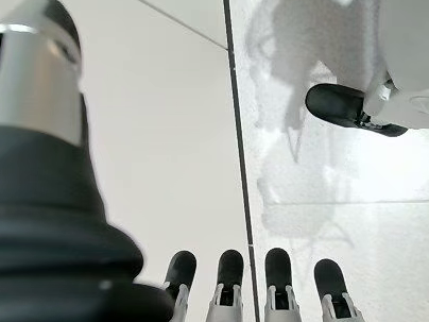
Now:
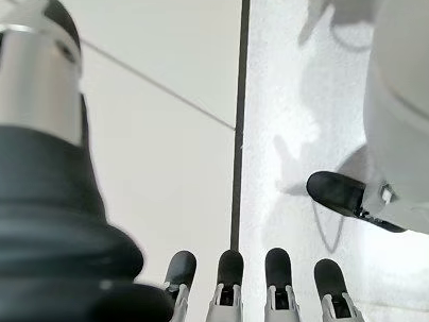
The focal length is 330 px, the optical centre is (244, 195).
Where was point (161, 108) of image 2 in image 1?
[158, 34]
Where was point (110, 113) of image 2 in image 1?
[115, 45]
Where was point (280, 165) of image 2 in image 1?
[277, 83]
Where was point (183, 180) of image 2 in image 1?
[190, 110]
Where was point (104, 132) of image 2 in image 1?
[114, 67]
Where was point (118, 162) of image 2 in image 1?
[132, 97]
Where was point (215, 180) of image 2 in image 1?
[217, 107]
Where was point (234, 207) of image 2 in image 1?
[237, 133]
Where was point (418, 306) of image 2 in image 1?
[418, 198]
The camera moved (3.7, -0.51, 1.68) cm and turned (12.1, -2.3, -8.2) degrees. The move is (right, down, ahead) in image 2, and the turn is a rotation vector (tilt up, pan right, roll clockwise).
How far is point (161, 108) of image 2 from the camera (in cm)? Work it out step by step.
Match in image 1: (158, 34)
Lens distortion: small
Corrected for the turn = (158, 34) rotated by (-12.1, 2.3, 8.2) degrees = (195, 105)
Parallax in x = 195 - 161 = 34 px
Pixels from centre = 195 - 244 = -49 px
Depth = (focal length * move right - pixels from centre * move ahead) / parallax = (330 * 3.7 - (-49) * 1.68) / 34 = (1221 - (-82.32)) / 34 = 1303.32 / 34 = 38.3 cm
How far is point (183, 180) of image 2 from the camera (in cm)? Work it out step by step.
Match in image 1: (190, 110)
Lens distortion: small
Corrected for the turn = (190, 110) rotated by (-12.1, 2.3, 8.2) degrees = (212, 176)
Parallax in x = 212 - 183 = 29 px
Pixels from centre = 212 - 244 = -32 px
Depth = (focal length * move right - pixels from centre * move ahead) / parallax = (330 * 3.7 - (-32) * 1.68) / 29 = (1221 - (-53.76)) / 29 = 1274.76 / 29 = 44.0 cm
